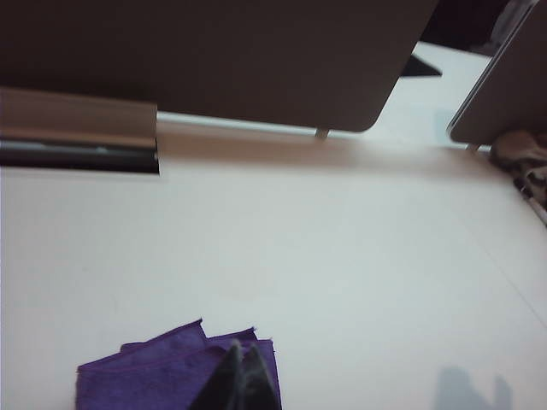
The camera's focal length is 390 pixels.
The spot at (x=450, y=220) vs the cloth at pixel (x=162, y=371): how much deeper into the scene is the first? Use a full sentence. From the viewpoint, the spot at (x=450, y=220) is farther than the cloth at pixel (x=162, y=371) by approximately 329 millimetres.
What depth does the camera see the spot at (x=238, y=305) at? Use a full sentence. The depth of the spot at (x=238, y=305) is 437 millimetres.
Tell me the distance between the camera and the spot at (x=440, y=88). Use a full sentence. Relative to the camera, the spot at (x=440, y=88) sits at a depth of 1164 millimetres.
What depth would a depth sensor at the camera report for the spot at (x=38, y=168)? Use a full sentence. The spot at (x=38, y=168) appears at a camera distance of 505 millimetres.
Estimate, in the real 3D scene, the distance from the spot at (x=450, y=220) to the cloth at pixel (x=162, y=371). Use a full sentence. The distance of the spot at (x=450, y=220) from the cloth at pixel (x=162, y=371) is about 530 millimetres.
